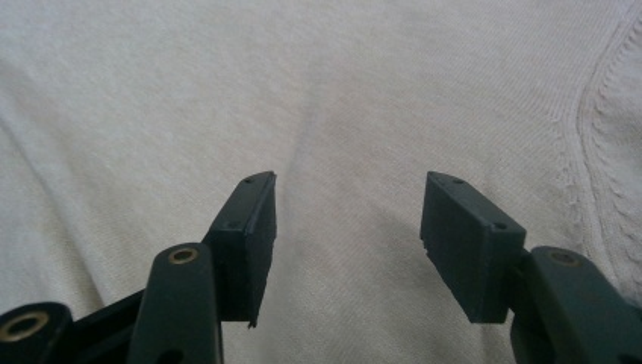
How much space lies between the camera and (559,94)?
14.5cm

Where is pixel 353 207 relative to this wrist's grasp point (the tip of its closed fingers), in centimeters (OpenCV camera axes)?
(0.4, 0.4, 2.0)

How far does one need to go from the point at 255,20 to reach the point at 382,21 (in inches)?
2.78

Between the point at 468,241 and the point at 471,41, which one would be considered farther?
the point at 471,41

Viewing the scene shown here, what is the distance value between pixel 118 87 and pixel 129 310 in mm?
158

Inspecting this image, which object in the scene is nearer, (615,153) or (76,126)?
(615,153)

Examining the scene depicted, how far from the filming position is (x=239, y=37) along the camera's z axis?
0.182 metres

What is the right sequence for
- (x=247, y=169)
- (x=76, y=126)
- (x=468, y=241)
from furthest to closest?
1. (x=76, y=126)
2. (x=247, y=169)
3. (x=468, y=241)

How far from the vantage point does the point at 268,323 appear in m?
0.117

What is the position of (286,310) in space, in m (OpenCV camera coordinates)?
(-0.012, 0.046, 0.119)

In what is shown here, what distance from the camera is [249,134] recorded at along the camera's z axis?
15.4 cm

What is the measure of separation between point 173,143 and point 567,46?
195 millimetres

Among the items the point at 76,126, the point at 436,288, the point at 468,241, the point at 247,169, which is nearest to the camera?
the point at 468,241

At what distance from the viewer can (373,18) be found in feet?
0.578

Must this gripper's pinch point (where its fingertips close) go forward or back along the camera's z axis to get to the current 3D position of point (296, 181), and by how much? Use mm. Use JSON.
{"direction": "forward", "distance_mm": 28}

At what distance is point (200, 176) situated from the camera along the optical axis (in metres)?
0.148

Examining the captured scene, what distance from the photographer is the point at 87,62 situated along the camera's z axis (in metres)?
0.192

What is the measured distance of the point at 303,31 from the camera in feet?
0.580

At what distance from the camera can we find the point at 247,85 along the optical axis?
0.166 metres

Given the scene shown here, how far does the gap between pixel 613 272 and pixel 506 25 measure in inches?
4.83

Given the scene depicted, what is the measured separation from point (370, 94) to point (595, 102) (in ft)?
0.319

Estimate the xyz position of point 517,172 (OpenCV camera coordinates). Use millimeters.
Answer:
(79, -4, 131)

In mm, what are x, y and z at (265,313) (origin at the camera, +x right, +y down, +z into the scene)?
(-20, 48, 119)

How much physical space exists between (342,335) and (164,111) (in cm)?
13.7

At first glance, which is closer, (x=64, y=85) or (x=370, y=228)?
(x=370, y=228)

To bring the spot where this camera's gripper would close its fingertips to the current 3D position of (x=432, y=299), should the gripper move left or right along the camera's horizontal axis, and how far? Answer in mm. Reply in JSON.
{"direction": "right", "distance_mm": 30}

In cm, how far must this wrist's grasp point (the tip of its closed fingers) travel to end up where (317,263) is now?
2.9
